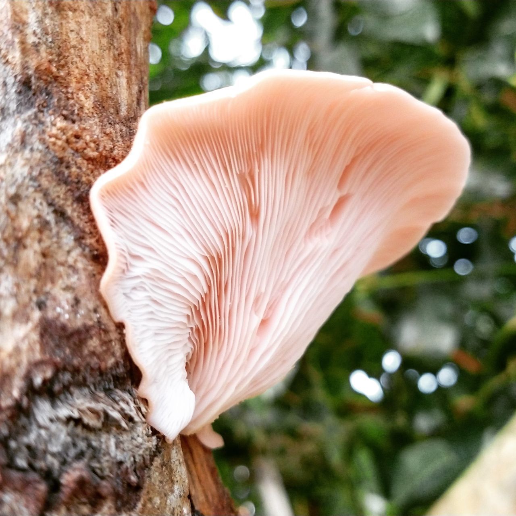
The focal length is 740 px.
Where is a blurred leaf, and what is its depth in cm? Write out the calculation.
Pixel: (423, 471)
Edge pixels: (393, 498), (451, 446)
Apparent span = √((451 − 393)² + (498 − 446)²) = 78 px
Real span ≈ 5.0 cm
Depth = focal length × real span ÷ apparent span = 740 × 5.0 ÷ 78 = 47.4 cm
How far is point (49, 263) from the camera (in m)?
0.271
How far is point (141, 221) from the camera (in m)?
0.290
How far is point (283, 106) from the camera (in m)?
0.286
